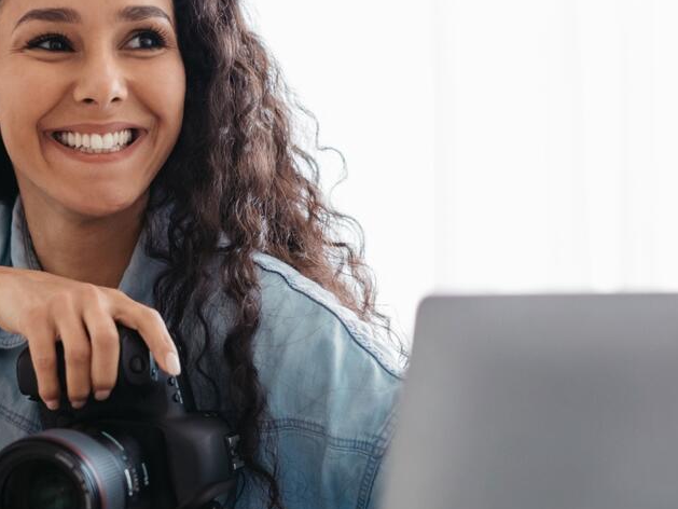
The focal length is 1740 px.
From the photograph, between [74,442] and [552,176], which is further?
[552,176]

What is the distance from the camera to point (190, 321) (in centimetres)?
149

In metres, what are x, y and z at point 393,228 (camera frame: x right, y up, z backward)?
(0.09, 0.04, -2.87)

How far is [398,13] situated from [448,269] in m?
0.43

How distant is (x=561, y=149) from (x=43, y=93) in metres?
1.34

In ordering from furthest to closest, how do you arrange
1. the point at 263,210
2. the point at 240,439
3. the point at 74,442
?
the point at 263,210, the point at 240,439, the point at 74,442

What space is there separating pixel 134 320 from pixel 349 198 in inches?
69.5

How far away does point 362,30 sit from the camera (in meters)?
2.90

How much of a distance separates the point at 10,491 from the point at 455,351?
1.32 ft

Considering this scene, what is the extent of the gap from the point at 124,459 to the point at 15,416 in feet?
1.38

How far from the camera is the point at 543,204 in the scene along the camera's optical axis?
2.79m

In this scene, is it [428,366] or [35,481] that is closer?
[428,366]

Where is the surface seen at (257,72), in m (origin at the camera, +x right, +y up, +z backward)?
(-0.08, 0.18, -1.72)

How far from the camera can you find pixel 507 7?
281cm

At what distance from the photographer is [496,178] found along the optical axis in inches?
110

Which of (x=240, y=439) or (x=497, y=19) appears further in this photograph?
(x=497, y=19)

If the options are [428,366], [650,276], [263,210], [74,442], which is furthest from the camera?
[650,276]

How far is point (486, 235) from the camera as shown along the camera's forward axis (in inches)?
111

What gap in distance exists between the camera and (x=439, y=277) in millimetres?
2830

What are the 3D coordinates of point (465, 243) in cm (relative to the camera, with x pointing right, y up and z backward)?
(20, 2, -282)

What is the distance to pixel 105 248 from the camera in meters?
1.66

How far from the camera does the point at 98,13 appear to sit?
1.60 m

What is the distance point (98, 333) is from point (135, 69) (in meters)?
0.52
